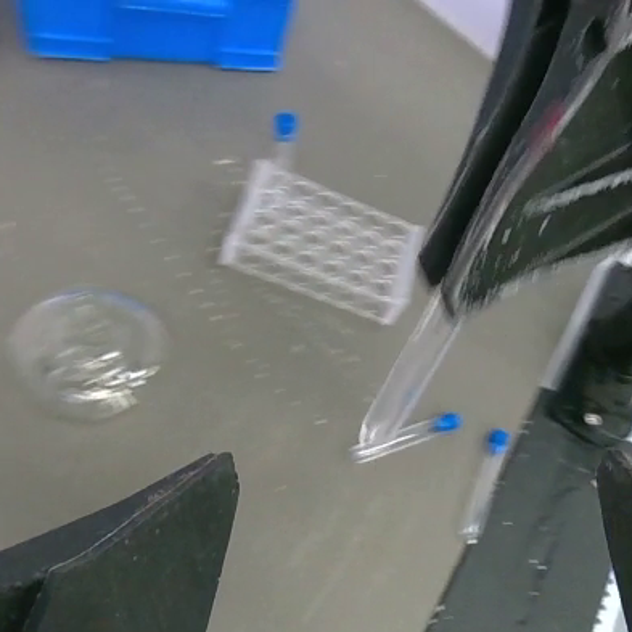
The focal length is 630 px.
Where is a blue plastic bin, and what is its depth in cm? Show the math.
Pixel: (225, 32)
Edges: (26, 35), (285, 35)
Apparent span = 285 - 26 = 259 px
Real span: about 18.7 cm
Depth = focal length * real span / apparent span = 630 * 18.7 / 259 = 45.5 cm
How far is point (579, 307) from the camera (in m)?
0.578
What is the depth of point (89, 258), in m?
0.416
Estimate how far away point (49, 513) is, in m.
0.353
